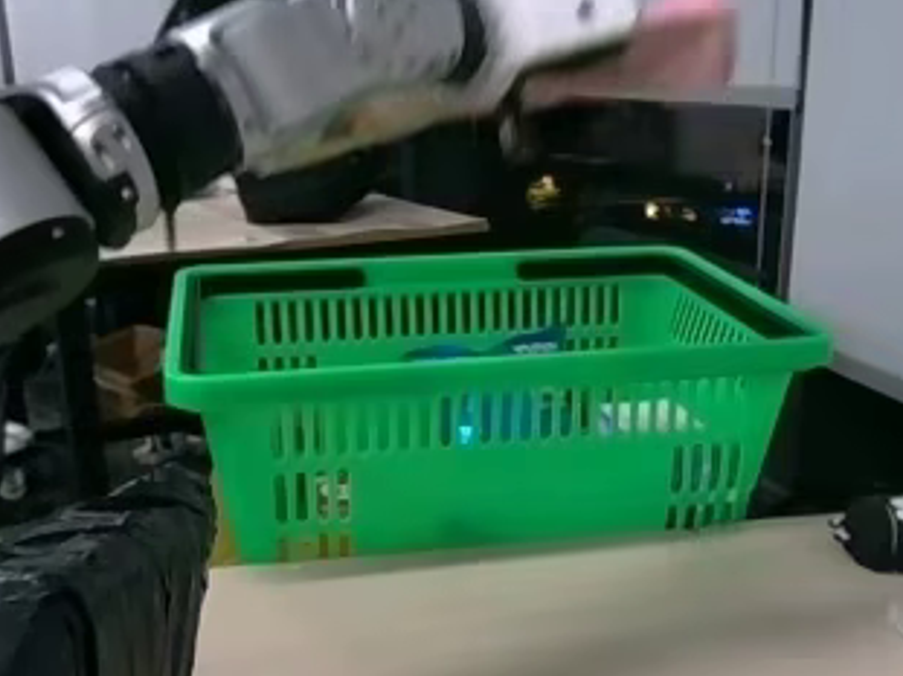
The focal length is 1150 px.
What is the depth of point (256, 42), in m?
0.398
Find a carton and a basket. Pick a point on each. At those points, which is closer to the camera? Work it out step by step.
Carton: pixel (689, 13), depth ~ 44.0 cm
Basket: pixel (480, 413), depth ~ 64.3 cm
Compare the depths: 44.0 < 64.3
Closer to the camera: carton
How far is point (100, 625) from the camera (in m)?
0.073
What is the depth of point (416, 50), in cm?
42.0
